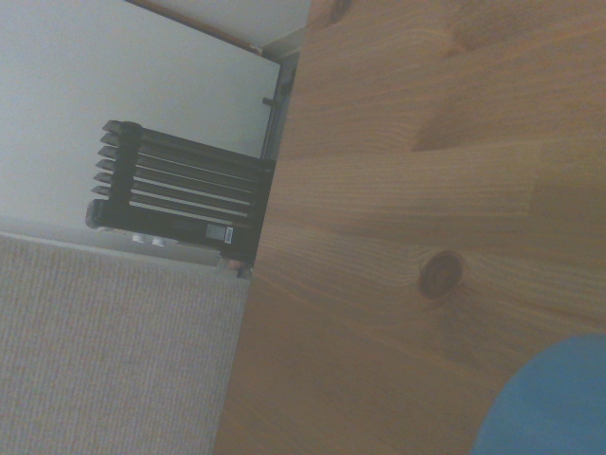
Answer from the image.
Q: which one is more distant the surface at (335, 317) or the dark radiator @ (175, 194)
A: the dark radiator @ (175, 194)
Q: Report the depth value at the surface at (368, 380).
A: 28 cm
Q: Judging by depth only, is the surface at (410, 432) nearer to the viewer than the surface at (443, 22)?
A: yes
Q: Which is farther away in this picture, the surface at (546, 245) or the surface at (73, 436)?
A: the surface at (73, 436)
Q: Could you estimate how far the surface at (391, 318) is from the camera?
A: 27 cm
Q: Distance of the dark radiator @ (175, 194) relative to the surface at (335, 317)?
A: 140 cm
